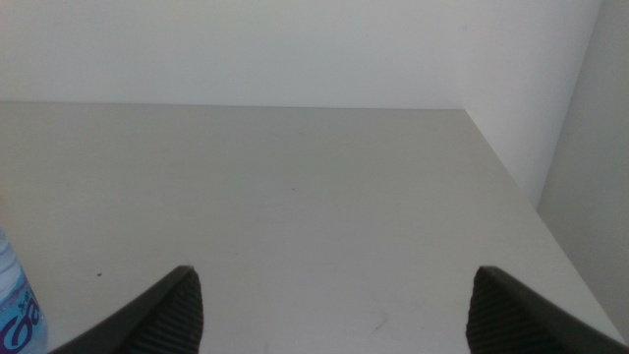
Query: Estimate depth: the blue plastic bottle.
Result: The camera depth at the blue plastic bottle is 9.6 in.
